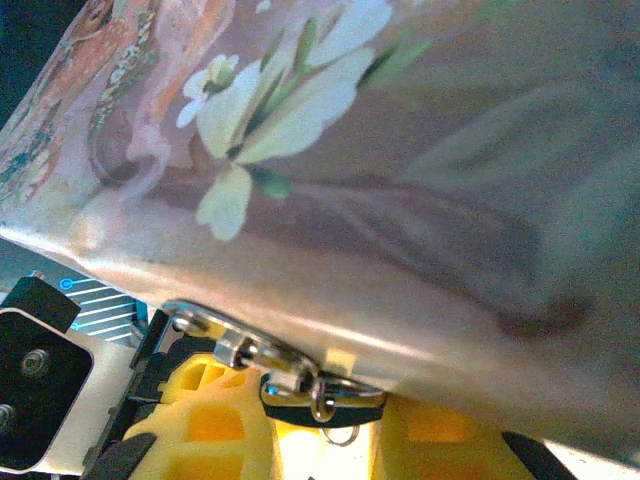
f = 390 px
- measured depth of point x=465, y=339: 4 centimetres.
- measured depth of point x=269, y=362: 6 centimetres.
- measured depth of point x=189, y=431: 6 centimetres.
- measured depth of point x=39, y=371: 13 centimetres.
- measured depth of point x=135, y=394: 15 centimetres.
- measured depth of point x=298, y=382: 7 centimetres.
